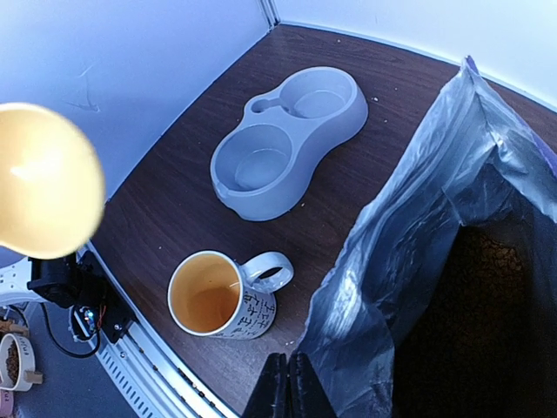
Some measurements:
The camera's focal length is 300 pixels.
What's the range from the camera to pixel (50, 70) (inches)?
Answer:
15.0 in
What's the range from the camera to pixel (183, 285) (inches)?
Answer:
12.0 in
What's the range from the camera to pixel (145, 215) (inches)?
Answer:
19.9 in
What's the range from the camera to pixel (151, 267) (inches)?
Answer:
17.8 in
